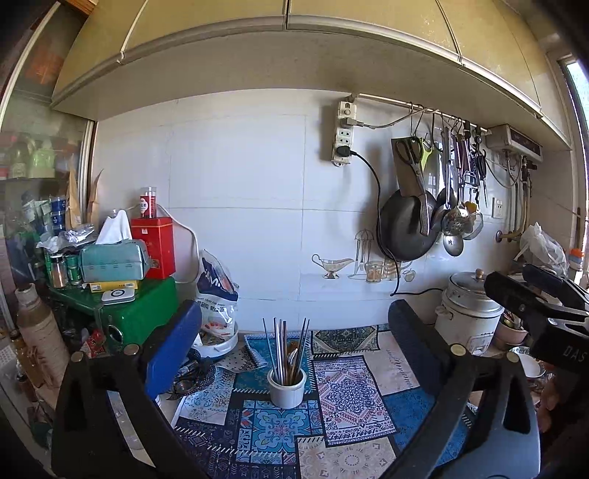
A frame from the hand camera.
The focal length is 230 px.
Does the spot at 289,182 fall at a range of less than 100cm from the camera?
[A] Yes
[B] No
A
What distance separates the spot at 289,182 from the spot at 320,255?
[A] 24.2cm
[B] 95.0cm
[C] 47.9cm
A
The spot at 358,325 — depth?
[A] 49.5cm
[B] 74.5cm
B
